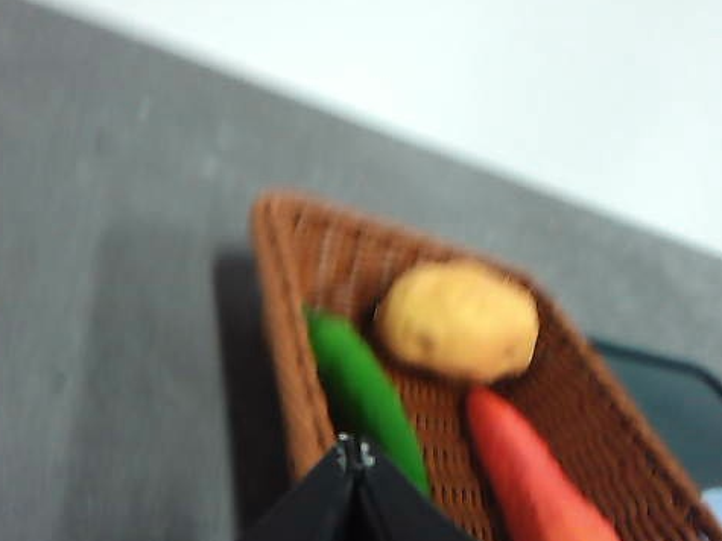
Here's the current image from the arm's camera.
width (the rounded yellow-brown potato at pixel (458, 322)) (millimeters): 89
the rounded yellow-brown potato at pixel (458, 322) or the glossy green vegetable at pixel (367, 397) nearer camera: glossy green vegetable
3D dist the rounded yellow-brown potato at pixel (458, 322) to the glossy green vegetable at pixel (367, 397) (millimeters): 77
